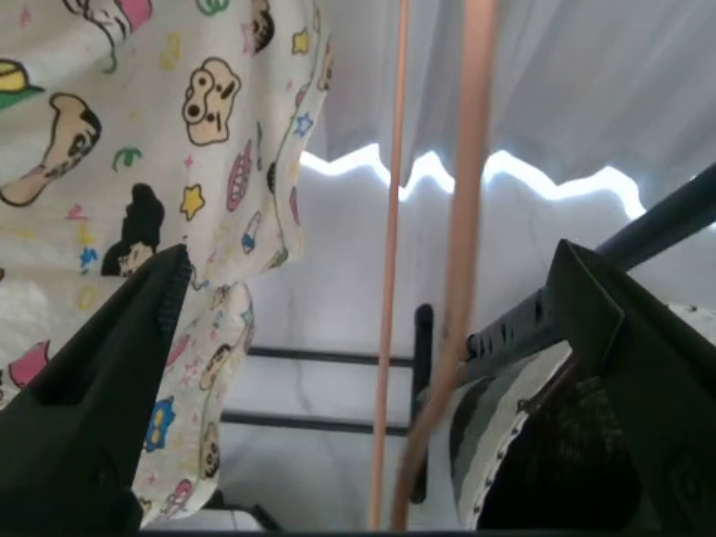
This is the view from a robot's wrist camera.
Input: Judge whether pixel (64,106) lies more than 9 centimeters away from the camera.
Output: Yes
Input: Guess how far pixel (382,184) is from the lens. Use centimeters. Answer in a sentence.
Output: The camera sees pixel (382,184) at a depth of 116.4 centimeters.
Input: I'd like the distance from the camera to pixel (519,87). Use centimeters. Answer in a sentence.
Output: Pixel (519,87) is at a depth of 91.9 centimeters.
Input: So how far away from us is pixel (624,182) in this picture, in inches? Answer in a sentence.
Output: The camera is separated from pixel (624,182) by 46.4 inches.
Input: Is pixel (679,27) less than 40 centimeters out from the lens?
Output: No
